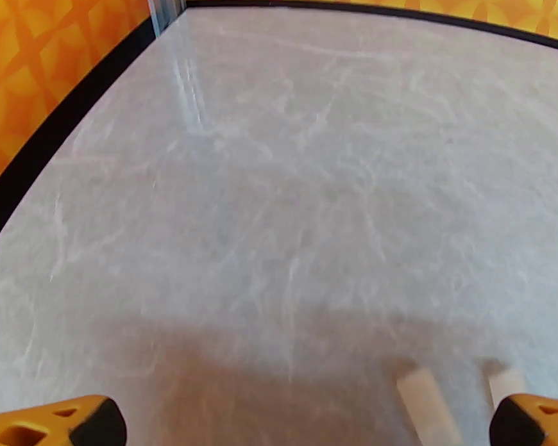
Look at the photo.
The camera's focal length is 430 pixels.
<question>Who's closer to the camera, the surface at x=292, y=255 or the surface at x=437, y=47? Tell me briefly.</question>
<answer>The surface at x=292, y=255, I think.</answer>
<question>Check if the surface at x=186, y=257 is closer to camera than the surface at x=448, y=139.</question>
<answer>Yes</answer>
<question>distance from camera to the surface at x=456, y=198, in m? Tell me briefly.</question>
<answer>Roughly 0.227 m from the viewpoint.</answer>
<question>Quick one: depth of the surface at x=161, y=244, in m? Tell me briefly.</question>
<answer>0.222 m.</answer>
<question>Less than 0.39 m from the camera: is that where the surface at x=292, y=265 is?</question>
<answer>Yes</answer>
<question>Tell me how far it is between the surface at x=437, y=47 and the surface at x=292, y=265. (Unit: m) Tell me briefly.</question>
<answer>Approximately 0.255 m.</answer>
